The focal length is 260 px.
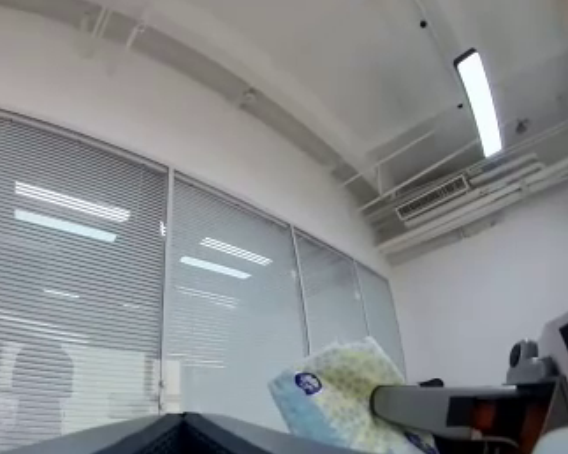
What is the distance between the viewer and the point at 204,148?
6.112ft

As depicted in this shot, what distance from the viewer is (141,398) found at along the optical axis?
2.548ft

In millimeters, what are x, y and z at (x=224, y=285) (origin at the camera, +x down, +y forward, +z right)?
(315, 1394, -312)

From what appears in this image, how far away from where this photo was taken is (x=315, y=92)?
8.729ft

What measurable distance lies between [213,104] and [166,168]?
1.10m

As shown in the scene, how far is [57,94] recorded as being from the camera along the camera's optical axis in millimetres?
1106

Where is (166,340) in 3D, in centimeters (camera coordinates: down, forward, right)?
(47.9, 97.4, -48.0)

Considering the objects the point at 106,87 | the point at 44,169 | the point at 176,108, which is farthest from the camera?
the point at 176,108

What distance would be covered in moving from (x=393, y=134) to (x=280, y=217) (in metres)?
2.00

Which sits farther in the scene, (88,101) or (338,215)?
(338,215)

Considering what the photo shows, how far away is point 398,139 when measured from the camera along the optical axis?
131.56 inches

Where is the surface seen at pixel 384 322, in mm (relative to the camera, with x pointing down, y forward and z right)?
(1043, 3069, 1207)

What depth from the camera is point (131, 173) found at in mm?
1278

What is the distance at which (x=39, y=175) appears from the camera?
0.87m

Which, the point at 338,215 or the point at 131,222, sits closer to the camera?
the point at 131,222

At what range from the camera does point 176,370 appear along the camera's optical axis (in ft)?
3.09

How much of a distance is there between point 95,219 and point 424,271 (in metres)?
3.98

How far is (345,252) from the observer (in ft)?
9.45

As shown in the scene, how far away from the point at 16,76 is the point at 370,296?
353.3 centimetres

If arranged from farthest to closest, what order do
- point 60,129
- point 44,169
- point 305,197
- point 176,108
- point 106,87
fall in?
1. point 305,197
2. point 176,108
3. point 106,87
4. point 60,129
5. point 44,169

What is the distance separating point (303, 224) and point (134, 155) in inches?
59.84

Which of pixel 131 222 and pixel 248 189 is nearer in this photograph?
pixel 131 222

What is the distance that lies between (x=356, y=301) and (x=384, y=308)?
841 millimetres
